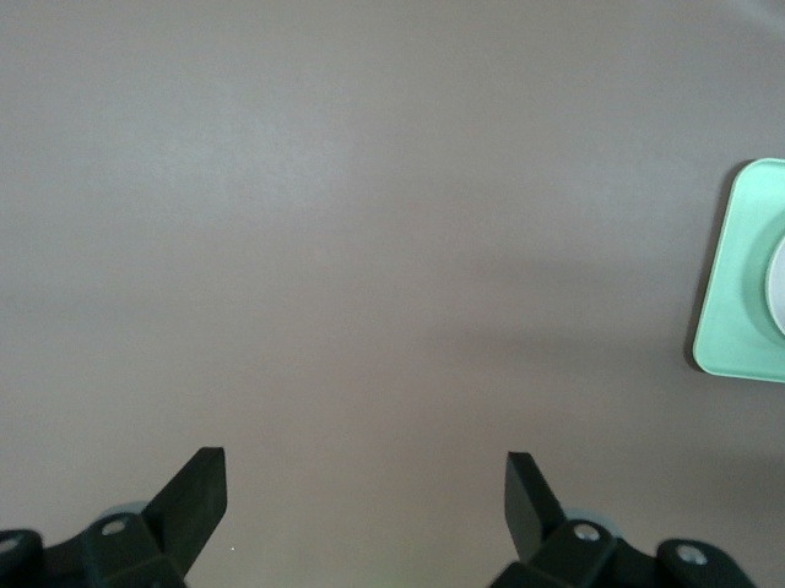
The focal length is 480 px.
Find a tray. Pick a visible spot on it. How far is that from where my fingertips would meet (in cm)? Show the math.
Where the fingertips would meet: at (366, 478), depth ≈ 16.4 cm
Tray: at (735, 281), depth ≈ 57.5 cm
Ahead = object depth − fingertip depth = 57.5 − 16.4 = 41.1 cm
Right of the fingertips ≈ 42.4 cm
Down from the fingertips ≈ -8.4 cm
Straight-line distance = √(ahead² + right² + down²) = √(41.1² + 42.4² + (-8.4)²) = 59.6 cm
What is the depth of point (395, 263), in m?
0.582
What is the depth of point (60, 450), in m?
0.634
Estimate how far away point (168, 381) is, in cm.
61.4
